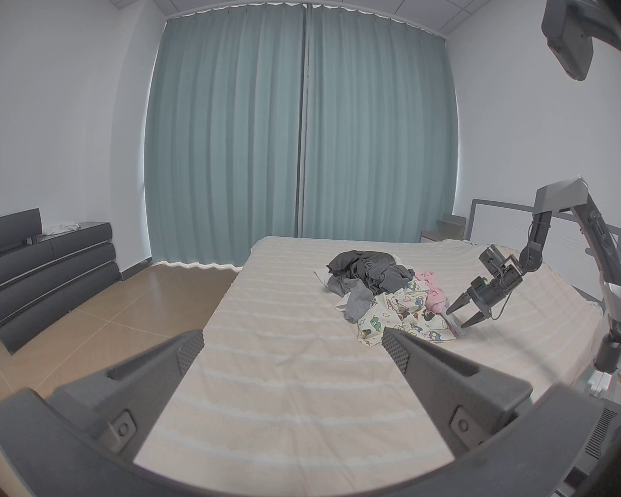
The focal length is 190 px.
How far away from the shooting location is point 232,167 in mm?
1555

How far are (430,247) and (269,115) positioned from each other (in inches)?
70.02

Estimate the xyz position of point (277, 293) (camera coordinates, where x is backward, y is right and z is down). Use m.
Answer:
(-0.699, -0.121, 0.168)

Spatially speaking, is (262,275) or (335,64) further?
(335,64)

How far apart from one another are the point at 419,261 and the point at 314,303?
2.779 feet

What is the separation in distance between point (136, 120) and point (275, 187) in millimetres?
1569

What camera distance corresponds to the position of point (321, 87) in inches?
55.22

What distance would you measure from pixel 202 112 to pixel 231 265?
5.037 ft

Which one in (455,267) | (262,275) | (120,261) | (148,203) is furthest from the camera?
(148,203)

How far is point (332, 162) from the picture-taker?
1619mm

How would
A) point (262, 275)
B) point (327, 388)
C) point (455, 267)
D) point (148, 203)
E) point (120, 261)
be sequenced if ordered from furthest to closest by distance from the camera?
point (148, 203), point (120, 261), point (455, 267), point (262, 275), point (327, 388)

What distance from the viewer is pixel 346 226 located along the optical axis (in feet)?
5.893

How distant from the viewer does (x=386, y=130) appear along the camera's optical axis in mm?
1572

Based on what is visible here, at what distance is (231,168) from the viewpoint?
1562 mm

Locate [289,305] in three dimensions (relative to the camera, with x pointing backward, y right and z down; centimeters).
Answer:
(-62.8, -6.8, 18.9)

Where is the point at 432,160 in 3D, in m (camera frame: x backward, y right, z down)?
(-1.722, 1.305, -0.894)

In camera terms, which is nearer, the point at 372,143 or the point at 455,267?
the point at 455,267

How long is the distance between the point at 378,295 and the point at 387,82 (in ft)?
6.636

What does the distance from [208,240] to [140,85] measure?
1.768 metres

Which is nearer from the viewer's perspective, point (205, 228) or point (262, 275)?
point (262, 275)

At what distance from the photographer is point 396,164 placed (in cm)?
167.6

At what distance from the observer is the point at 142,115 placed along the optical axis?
3.967 feet

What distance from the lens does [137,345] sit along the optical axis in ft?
2.431
